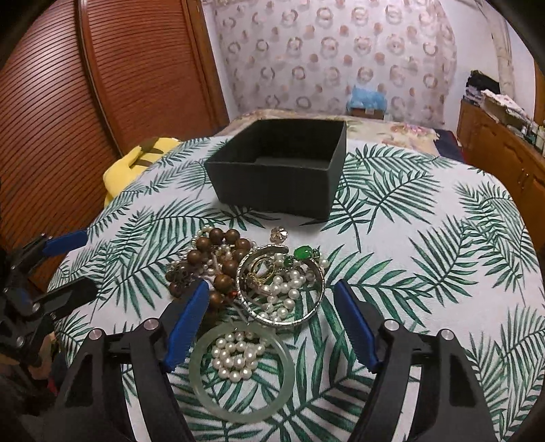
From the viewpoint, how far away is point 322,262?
0.158 metres

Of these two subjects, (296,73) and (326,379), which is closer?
(326,379)

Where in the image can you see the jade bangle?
(242, 373)

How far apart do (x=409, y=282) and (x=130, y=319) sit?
24.5 cm

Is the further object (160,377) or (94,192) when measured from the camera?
(94,192)

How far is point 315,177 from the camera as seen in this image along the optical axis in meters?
0.162

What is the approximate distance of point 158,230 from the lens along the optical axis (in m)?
0.232

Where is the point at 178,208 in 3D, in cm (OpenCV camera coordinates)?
(-12.0, -2.8, 25.5)

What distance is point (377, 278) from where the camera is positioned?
145mm

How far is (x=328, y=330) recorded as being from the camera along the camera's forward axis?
0.417 feet

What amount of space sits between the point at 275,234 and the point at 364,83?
2.037 m

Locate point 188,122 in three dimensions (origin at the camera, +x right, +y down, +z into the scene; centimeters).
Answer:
(-49.2, -63.7, 106.3)

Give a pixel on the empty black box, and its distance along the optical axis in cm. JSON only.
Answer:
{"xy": [279, 170], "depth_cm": 17.1}

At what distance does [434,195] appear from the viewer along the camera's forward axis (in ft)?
0.626

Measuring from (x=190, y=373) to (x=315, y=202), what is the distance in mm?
170

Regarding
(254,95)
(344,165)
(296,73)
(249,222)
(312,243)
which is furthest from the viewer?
(254,95)

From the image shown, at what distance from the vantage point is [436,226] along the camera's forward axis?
16.3 cm

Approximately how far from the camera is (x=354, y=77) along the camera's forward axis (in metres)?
1.442

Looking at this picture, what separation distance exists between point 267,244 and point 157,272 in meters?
0.115
